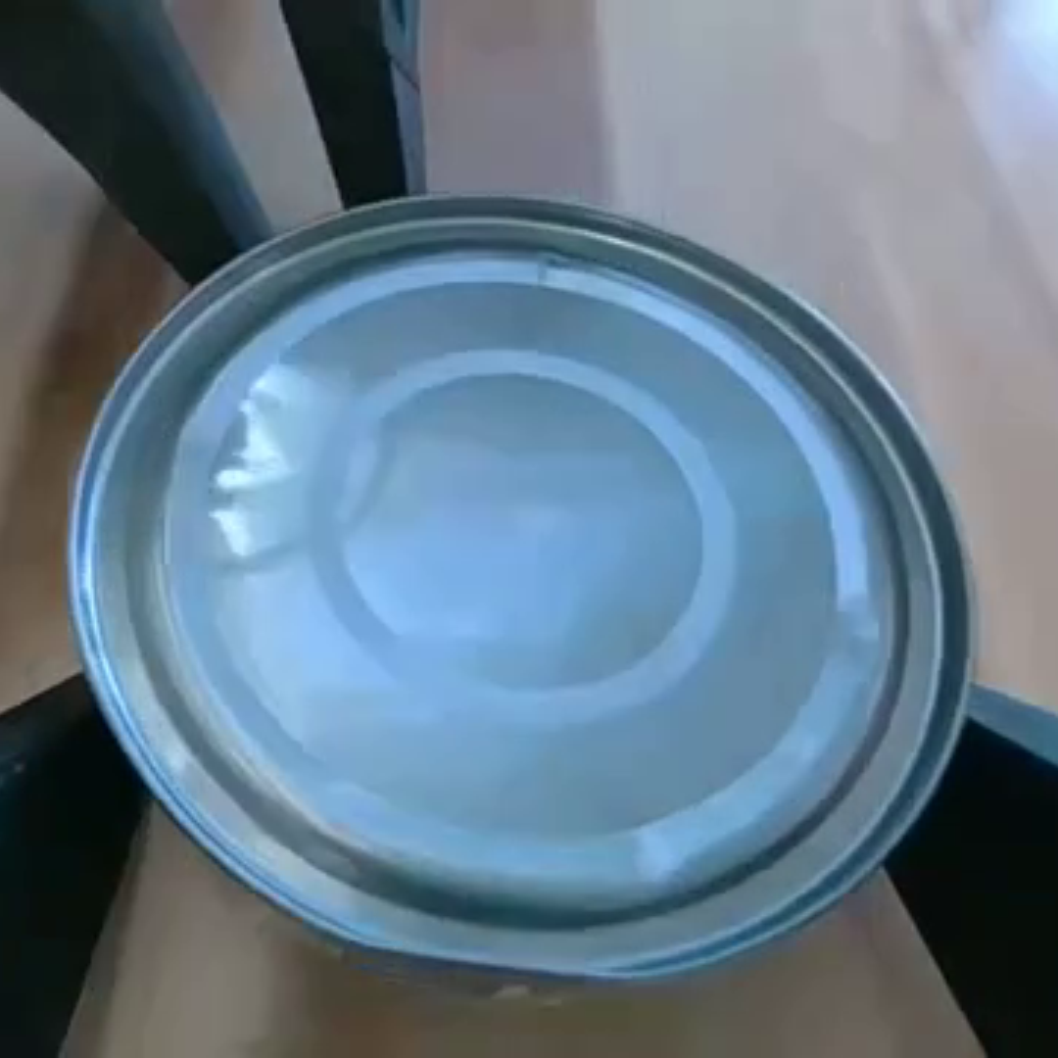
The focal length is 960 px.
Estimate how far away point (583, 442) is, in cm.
8.9
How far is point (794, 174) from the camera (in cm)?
16.8
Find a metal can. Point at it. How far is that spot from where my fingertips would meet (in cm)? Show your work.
Where the fingertips would meet: pixel (510, 692), depth ≈ 10.9 cm
Metal can: pixel (530, 574), depth ≈ 8.4 cm
Forward = object depth - fingertip depth = 8.4 - 10.9 = -2.5 cm
Right of the fingertips ≈ -0.1 cm
Down from the fingertips ≈ -1.5 cm
Straight-line distance = sqrt(forward^2 + right^2 + down^2) = sqrt((-2.5)^2 + (-0.1)^2 + (-1.5)^2) = 2.9 cm
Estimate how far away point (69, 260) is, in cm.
15.0
